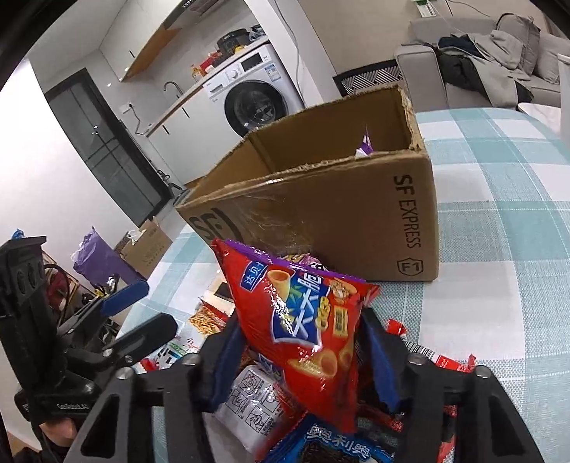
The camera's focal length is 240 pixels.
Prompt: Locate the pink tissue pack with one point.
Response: I don't see the pink tissue pack anywhere in the frame.

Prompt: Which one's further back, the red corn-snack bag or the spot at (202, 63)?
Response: The spot at (202, 63).

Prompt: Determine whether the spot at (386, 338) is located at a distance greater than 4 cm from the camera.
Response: Yep.

